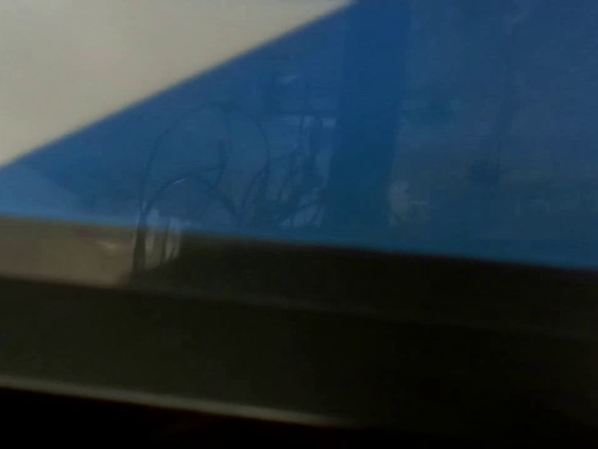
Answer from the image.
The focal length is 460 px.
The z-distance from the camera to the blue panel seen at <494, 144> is 5.8 cm.
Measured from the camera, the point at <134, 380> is 6.1 cm away.
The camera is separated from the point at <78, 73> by 6.4 cm.
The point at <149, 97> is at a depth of 6.2 cm.
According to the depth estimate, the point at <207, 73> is 6.2 cm from the camera.
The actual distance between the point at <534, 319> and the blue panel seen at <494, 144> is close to 2.2 cm.
